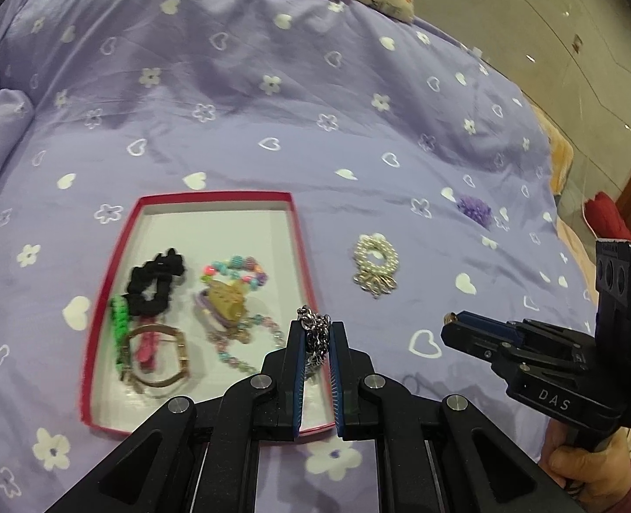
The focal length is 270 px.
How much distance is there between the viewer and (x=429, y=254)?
36.8 cm

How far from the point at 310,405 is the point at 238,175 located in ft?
1.106

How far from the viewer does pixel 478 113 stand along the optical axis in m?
0.545

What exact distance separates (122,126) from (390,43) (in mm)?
587

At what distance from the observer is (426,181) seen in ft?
1.696

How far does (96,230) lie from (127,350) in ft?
0.626

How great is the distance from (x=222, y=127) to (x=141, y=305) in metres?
0.354

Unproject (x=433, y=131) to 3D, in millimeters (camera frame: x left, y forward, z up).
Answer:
(-279, 546, 297)

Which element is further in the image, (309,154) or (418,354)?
(309,154)

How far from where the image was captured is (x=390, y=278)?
0.319 meters

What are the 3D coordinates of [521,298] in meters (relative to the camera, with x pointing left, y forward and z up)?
(-0.337, 0.343, -0.067)

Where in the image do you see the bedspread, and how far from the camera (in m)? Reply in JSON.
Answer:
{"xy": [284, 118], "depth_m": 0.477}

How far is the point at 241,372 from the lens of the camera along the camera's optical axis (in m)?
0.211

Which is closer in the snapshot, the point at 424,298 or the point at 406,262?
the point at 424,298

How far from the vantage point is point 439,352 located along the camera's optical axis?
0.254 meters

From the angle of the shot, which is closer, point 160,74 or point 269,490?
point 269,490

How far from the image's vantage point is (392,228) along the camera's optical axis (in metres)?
0.384

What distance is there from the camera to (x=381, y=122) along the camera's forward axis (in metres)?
0.539
